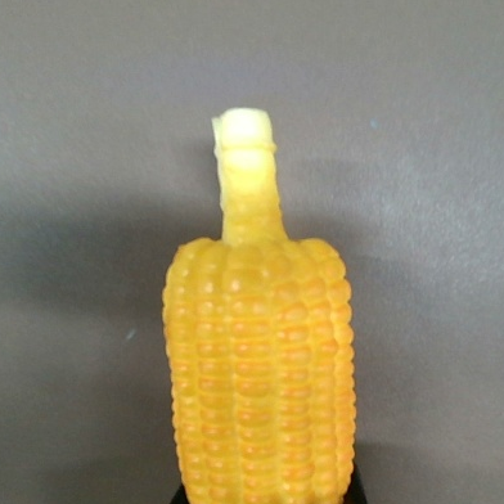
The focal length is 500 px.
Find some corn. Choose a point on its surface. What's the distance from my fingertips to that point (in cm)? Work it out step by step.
Where the fingertips would meet: at (275, 486), depth ≈ 16.4 cm
Corn: at (257, 300), depth ≈ 11.0 cm
Forward = object depth − fingertip depth = 11.0 − 16.4 = -5.4 cm
Right of the fingertips ≈ 0.0 cm
Down from the fingertips ≈ -6.1 cm
Total distance = √(forward² + right² + down²) = √((-5.4)² + 0.0² + (-6.1)²) = 8.1 cm
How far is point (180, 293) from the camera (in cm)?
11.4
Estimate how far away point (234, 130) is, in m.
0.117
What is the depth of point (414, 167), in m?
0.151
